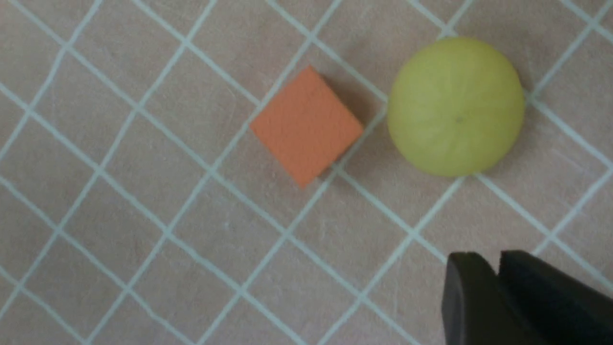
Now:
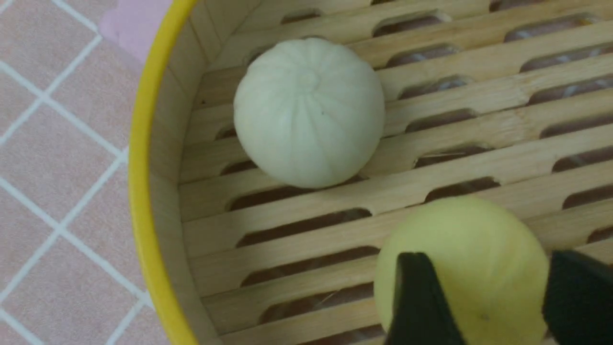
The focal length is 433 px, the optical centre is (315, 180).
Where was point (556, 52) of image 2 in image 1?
out of view
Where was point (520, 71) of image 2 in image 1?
out of view
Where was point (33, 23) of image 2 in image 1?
out of view
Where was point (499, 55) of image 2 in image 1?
out of view
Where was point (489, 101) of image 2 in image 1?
out of view
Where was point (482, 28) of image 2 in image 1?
out of view
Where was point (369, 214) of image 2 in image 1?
out of view
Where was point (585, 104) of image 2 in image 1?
out of view
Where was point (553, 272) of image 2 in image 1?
on the gripper
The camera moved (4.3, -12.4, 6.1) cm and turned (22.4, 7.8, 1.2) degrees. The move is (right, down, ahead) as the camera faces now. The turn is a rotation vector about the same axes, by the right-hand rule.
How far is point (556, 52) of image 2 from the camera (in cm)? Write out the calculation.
In image 1: out of view, so can't triangulate
Depth by eye ~ 18.3 cm
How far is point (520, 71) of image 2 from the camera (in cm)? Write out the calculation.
In image 1: out of view, so can't triangulate
Depth by eye ~ 19.0 cm
